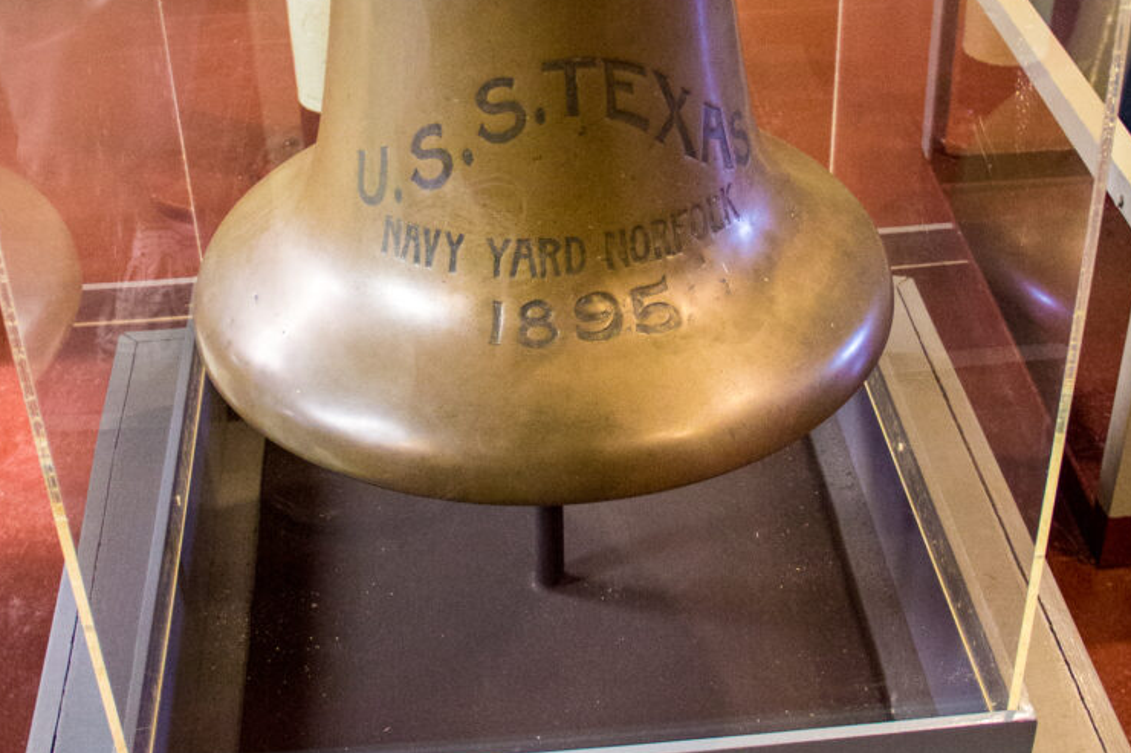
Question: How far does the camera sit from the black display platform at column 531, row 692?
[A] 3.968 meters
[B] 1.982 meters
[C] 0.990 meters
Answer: B

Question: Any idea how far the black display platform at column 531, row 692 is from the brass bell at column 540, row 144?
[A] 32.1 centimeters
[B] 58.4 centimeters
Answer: B

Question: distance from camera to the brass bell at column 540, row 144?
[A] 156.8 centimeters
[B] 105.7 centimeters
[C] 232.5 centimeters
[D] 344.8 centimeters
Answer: A

